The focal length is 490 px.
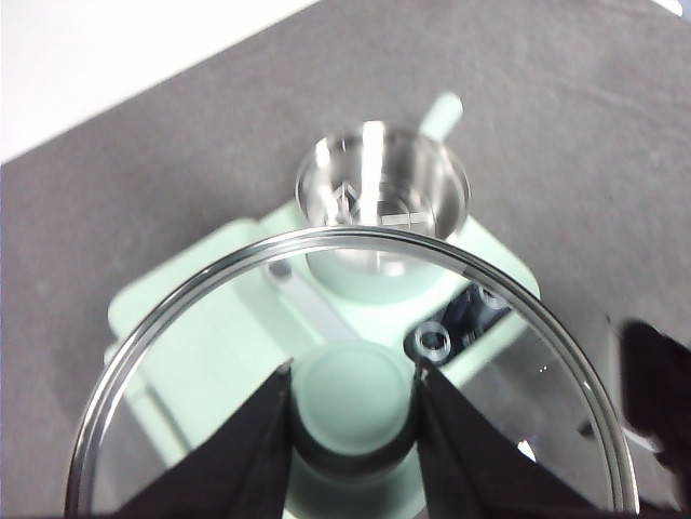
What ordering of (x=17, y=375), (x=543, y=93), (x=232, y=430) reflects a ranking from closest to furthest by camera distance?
(x=232, y=430), (x=17, y=375), (x=543, y=93)

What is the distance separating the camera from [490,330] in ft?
1.525

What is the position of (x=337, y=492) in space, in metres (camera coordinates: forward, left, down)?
(0.110, 0.004, 0.052)

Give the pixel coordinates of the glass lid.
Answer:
(195,369)

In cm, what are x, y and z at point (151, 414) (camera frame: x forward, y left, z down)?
(41.1, 16.8, 12.9)

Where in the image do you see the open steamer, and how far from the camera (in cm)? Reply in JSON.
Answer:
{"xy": [383, 195], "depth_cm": 49.6}

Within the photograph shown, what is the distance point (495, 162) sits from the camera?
2.078 ft

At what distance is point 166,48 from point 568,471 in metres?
0.690

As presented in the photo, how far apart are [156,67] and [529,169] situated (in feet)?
1.693

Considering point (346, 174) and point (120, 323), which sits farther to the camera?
point (346, 174)

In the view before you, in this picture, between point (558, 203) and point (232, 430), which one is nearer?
point (232, 430)

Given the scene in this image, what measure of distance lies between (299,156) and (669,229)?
0.459 meters

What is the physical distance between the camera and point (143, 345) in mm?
155

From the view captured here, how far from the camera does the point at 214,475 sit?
0.076m

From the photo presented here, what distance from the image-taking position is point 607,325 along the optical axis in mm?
530

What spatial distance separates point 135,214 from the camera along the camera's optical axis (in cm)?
58.7

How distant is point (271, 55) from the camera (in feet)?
2.357

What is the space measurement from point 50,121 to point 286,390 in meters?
0.669

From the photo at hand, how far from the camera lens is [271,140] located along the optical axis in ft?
2.114
